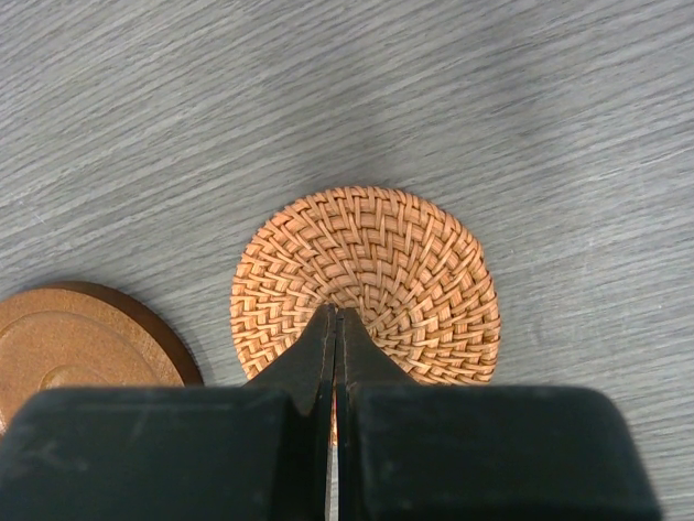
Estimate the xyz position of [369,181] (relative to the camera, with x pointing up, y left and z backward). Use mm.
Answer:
(27, -8, -145)

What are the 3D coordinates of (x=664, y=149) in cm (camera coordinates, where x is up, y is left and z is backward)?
(3.3, -9.4, -12.9)

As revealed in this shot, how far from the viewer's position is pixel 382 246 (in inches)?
5.63

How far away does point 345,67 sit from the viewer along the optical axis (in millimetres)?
138

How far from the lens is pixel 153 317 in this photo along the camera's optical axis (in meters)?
0.170

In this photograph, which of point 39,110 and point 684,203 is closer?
point 684,203

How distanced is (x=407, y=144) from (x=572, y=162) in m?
0.051

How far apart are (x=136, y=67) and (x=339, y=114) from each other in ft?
0.245

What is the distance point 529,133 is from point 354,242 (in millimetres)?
64

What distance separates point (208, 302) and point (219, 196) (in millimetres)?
41

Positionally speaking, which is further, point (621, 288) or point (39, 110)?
point (39, 110)

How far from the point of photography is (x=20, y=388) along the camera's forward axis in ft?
0.595

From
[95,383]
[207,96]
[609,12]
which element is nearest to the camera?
[609,12]

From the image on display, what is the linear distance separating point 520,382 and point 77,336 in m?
0.171

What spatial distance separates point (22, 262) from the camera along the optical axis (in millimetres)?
178

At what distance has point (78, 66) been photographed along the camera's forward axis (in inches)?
6.04

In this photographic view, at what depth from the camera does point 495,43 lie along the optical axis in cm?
13.0

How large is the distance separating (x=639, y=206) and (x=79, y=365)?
0.213 meters

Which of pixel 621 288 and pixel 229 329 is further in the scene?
pixel 229 329

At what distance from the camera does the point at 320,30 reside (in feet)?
0.450

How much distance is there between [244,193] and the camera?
6.06 inches

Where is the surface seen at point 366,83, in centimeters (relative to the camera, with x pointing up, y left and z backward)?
(5.7, -0.6, -13.8)

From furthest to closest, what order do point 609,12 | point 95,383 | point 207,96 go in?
1. point 95,383
2. point 207,96
3. point 609,12
